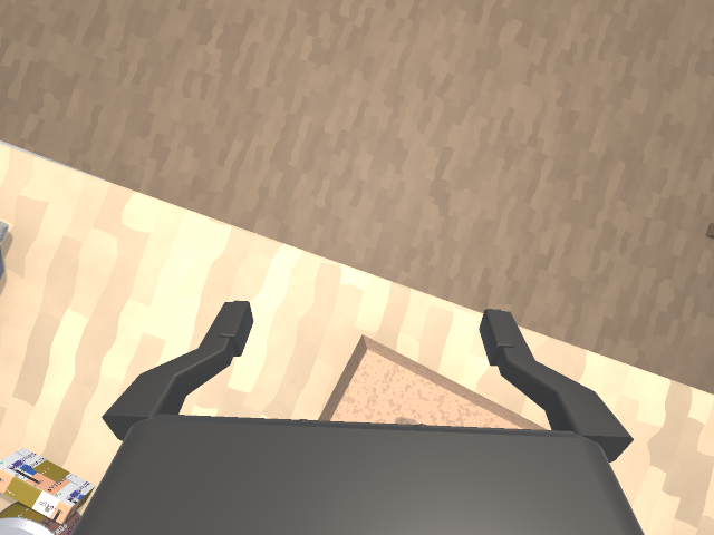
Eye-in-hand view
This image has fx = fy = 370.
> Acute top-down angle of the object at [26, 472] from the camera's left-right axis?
30 degrees.
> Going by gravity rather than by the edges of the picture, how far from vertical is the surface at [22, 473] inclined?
1 degree.
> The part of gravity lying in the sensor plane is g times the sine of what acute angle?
3 degrees.
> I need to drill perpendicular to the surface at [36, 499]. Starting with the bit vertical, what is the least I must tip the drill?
0 degrees.
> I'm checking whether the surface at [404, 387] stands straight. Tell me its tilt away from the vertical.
90 degrees.
